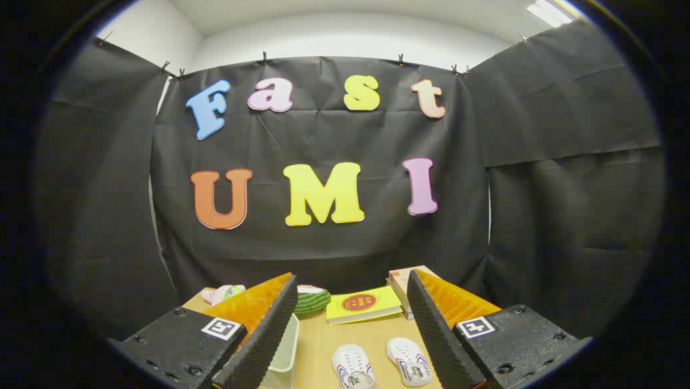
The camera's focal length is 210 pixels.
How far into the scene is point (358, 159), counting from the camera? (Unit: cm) In this image, the depth of point (358, 159) is roughly 100.9 centimetres.
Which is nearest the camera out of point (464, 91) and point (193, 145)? The nearer to the camera, of point (464, 91) and point (193, 145), is point (193, 145).
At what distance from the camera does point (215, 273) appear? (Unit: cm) Along the camera's viewing axis, point (215, 273) is 84.1 centimetres out.
